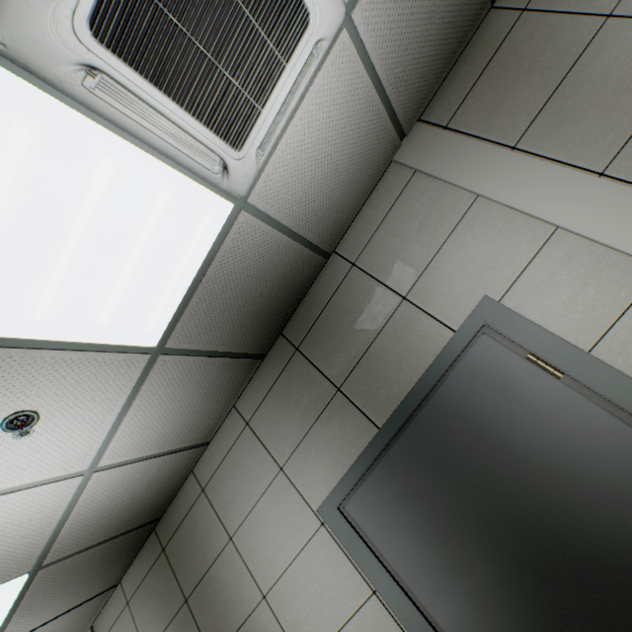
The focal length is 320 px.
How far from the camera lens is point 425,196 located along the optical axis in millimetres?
2205

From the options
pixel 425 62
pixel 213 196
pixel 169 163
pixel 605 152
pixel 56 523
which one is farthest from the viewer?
pixel 56 523

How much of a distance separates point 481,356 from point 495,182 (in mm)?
1079

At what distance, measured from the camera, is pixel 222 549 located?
269 centimetres

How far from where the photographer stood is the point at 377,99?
1.92 meters

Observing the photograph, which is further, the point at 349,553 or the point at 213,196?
the point at 349,553

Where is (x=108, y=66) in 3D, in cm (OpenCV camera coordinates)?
(-67, -81, 102)

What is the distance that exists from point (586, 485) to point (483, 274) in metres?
1.19

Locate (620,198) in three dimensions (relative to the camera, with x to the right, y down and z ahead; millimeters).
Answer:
(1568, -602, 1626)

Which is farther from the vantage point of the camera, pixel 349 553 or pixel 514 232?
pixel 349 553

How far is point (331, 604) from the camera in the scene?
2137 mm

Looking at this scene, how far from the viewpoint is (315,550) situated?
2.25 metres

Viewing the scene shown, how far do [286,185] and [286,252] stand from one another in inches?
18.0

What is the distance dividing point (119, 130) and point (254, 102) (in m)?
0.56

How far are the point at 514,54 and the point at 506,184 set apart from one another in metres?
0.89

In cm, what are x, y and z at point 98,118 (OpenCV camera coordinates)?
(-78, -71, 113)

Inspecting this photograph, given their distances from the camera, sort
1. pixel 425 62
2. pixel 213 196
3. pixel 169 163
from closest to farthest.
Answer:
pixel 169 163, pixel 213 196, pixel 425 62

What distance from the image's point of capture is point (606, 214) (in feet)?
5.40

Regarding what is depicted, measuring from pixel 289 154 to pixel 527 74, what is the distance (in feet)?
5.28

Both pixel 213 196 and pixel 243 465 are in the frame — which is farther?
pixel 243 465

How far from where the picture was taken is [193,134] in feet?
4.27

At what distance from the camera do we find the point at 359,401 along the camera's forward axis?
2238 millimetres

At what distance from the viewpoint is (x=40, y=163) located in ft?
3.56
